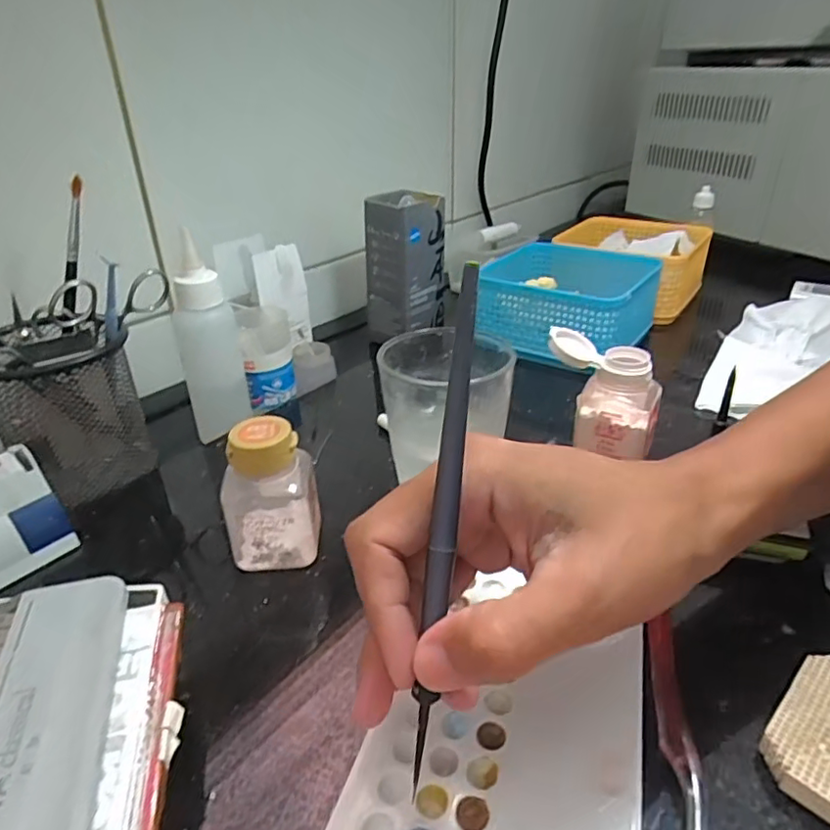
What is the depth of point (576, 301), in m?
0.505
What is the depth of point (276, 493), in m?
0.279
